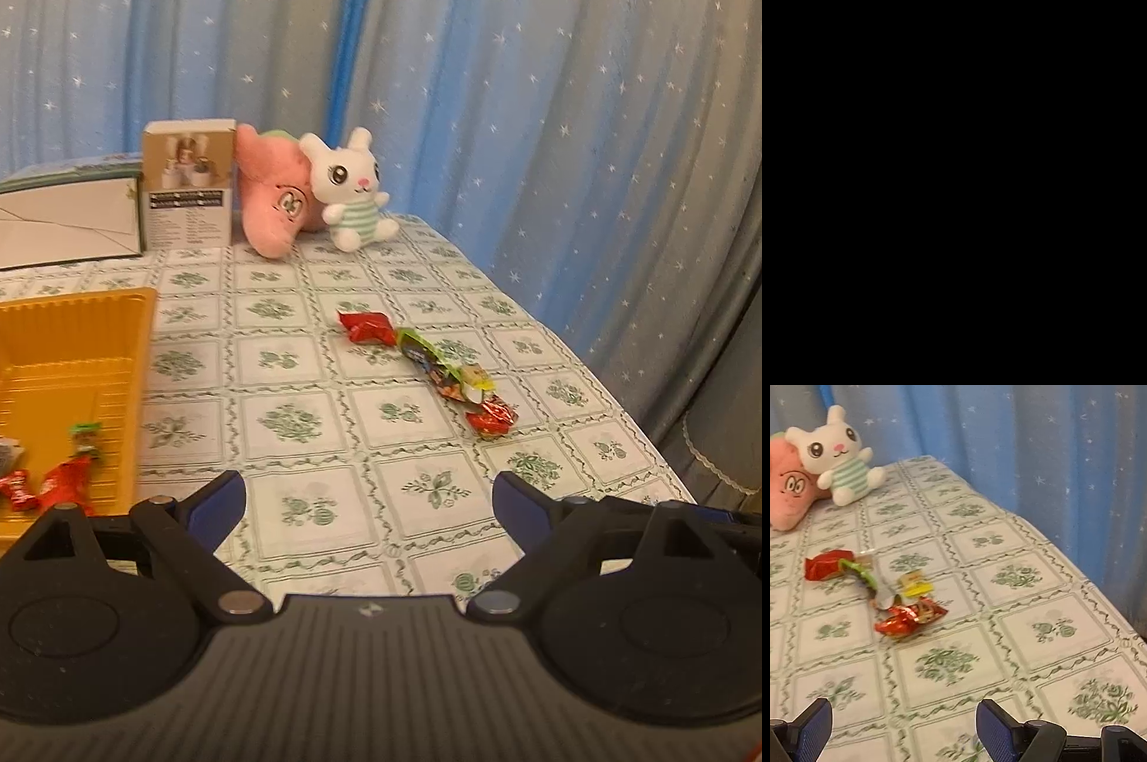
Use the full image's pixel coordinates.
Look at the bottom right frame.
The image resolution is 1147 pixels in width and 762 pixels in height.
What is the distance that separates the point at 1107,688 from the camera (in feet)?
0.830

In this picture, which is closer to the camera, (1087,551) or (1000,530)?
(1000,530)

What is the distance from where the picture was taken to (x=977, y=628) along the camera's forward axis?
1.081 ft

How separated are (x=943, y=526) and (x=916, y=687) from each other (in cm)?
26.4

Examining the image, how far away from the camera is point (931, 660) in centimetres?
30.5

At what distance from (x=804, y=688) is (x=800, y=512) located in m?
0.400

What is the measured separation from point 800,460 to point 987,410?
467 mm

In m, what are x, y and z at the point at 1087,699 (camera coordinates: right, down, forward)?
(0.100, 0.091, 0.248)

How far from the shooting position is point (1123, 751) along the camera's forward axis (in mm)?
77

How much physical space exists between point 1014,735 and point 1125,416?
38.99 inches

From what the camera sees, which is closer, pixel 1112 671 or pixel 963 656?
pixel 1112 671

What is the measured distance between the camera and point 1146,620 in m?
1.183

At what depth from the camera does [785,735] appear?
82mm

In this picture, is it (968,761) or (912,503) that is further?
(912,503)

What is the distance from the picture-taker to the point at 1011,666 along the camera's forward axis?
0.286m

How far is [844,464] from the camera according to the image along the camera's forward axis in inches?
23.71

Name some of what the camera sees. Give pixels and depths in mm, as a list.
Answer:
- red foil candy [910,619]: 319 mm
- red packet [824,566]: 426 mm
- yellow candy [916,583]: 386 mm

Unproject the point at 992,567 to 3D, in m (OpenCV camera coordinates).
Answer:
(0.038, -0.007, 0.406)
